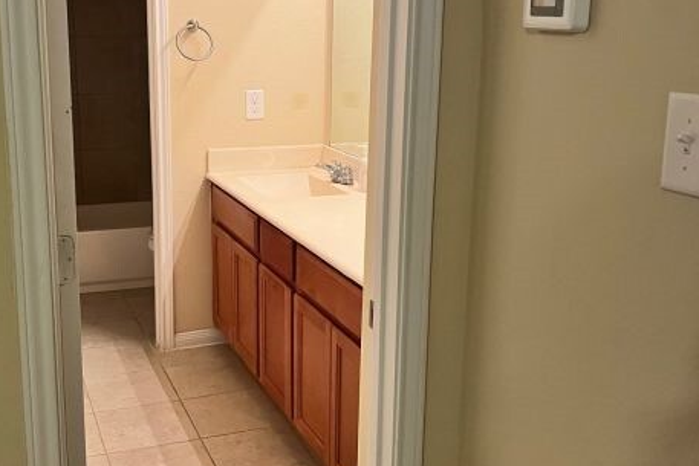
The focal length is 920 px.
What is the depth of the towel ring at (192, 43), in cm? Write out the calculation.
Edge pixels: (194, 18), (194, 63)
True size ~ 18.7 cm
Size in the image = 63 - 18 = 45 px
Distance from the camera = focal length * true size / size in the image = 920 * 18.7 / 45 = 382.3 cm
